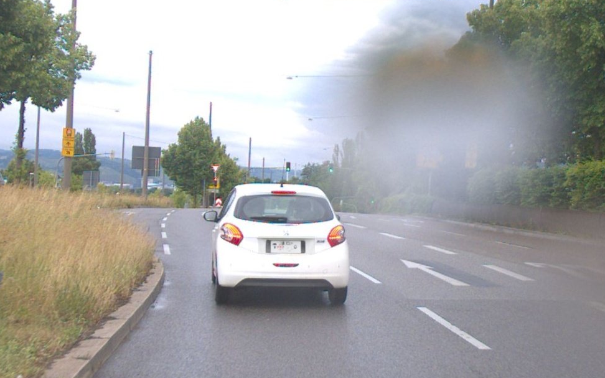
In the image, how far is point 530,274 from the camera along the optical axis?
18.3 metres

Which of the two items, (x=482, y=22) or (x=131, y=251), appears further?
(x=482, y=22)

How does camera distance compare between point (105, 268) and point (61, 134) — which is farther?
point (61, 134)

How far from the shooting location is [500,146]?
178 ft

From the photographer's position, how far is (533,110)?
40.0 m

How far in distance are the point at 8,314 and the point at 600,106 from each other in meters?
32.4

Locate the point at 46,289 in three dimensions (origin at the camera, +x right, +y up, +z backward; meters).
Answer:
(-2.57, -0.96, -10.19)

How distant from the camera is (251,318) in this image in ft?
37.9

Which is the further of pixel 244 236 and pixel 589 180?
pixel 589 180

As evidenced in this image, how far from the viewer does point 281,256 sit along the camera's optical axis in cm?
1178

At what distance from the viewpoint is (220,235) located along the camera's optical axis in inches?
520

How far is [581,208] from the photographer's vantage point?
3520 centimetres

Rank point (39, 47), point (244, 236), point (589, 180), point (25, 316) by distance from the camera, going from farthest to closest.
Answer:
point (589, 180) > point (39, 47) > point (244, 236) > point (25, 316)

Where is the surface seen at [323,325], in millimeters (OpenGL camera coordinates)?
(235, -1461, -11345)

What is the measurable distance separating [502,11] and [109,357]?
4326 centimetres

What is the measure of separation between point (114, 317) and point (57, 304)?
1.99 feet

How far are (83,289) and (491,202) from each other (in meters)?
35.4

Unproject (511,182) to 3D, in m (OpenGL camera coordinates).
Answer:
(8.86, 0.29, -42.32)

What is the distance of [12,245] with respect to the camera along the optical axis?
1310 centimetres

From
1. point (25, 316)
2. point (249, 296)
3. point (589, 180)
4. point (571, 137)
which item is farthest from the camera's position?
point (571, 137)

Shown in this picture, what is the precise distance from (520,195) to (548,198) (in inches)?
134

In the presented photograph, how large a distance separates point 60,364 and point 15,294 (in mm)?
2505

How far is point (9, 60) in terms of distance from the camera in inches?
1105
